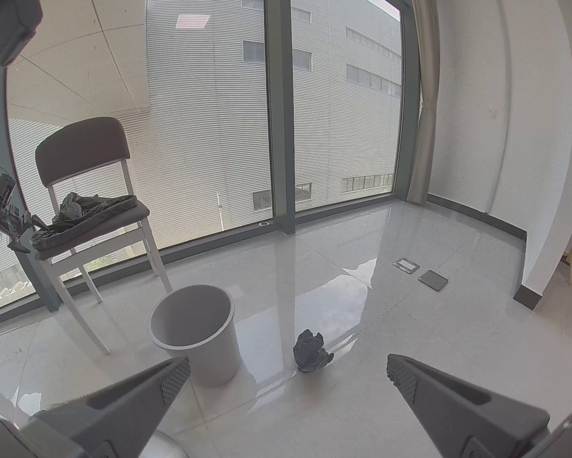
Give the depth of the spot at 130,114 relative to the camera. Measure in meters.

around 0.82 m

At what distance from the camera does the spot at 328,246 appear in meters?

around 1.21 m

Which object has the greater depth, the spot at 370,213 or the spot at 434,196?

the spot at 434,196

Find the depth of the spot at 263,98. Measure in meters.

around 1.15 m

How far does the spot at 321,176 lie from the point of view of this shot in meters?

around 1.56 m

